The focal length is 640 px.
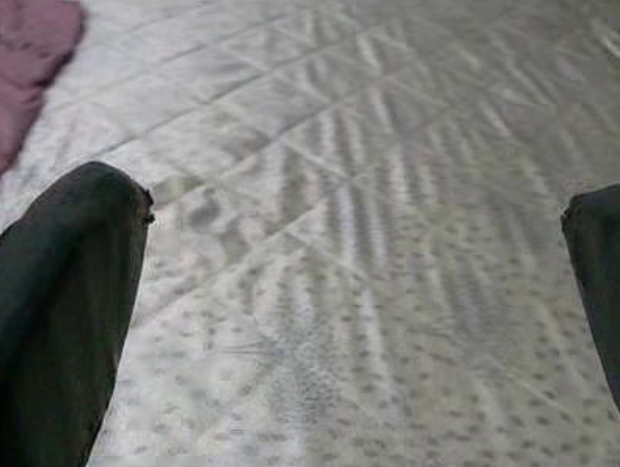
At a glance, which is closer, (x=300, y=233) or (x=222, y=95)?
(x=300, y=233)

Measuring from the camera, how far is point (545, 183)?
0.669 meters

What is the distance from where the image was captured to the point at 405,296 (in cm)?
53.4

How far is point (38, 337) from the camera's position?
0.208ft

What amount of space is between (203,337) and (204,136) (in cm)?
25.3

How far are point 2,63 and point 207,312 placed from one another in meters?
0.407

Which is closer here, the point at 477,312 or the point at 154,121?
the point at 477,312

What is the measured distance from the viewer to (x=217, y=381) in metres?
0.461

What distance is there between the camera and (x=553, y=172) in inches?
26.99

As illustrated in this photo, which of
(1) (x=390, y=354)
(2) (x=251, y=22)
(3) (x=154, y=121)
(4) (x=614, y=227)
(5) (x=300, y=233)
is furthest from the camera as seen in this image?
(2) (x=251, y=22)

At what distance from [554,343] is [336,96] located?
0.373 metres

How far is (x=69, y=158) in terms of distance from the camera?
2.025ft

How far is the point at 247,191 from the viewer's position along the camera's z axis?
60.7 centimetres

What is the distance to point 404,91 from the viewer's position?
76.6 cm

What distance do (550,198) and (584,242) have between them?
58.9 cm

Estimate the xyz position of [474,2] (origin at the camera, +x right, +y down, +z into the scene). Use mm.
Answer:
(262, -366, 985)

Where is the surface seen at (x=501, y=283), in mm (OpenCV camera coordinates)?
(165, 43, 556)

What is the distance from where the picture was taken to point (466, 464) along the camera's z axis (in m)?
0.436

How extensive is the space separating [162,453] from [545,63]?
0.717 meters

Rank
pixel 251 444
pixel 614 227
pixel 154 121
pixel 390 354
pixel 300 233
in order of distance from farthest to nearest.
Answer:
pixel 154 121, pixel 300 233, pixel 390 354, pixel 251 444, pixel 614 227

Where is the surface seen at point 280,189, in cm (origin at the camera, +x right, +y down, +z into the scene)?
(-2.8, -4.2, 61.4)

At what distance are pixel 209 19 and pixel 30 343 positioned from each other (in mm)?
846

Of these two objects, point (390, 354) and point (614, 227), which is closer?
point (614, 227)
